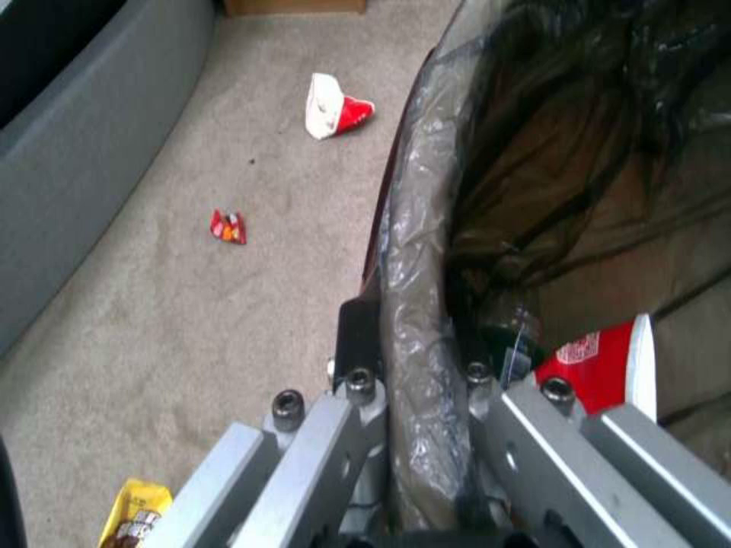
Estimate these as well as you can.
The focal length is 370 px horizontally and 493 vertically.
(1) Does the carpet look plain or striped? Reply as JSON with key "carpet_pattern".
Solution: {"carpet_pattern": "plain"}
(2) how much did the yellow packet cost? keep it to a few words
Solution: Can't tell from the photo
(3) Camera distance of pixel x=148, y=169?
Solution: 80.6 centimeters
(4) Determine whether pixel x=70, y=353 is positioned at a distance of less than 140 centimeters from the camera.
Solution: yep
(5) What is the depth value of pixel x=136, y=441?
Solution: 53.4 centimeters
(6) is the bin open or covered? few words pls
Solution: Open, no cover on it
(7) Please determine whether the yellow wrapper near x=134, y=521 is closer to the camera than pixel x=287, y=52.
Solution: yep
